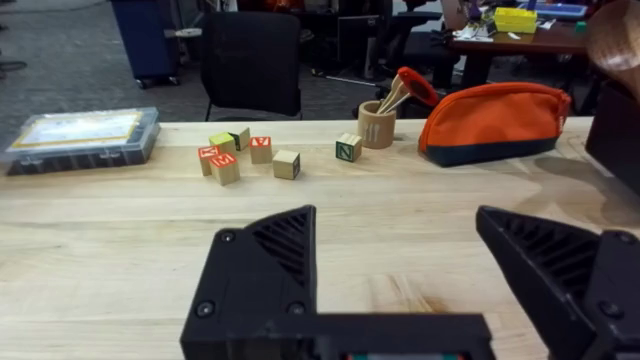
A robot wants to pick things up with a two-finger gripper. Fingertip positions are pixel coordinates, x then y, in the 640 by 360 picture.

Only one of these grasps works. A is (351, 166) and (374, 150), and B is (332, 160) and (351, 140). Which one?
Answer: B

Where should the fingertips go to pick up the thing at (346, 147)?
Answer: [[328, 149], [367, 158]]

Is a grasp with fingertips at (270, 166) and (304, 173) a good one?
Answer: Yes

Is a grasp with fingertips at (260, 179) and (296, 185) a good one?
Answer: No

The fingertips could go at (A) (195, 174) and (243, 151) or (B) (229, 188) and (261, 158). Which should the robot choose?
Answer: A

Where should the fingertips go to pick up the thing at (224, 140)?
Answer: [[193, 172], [246, 155]]

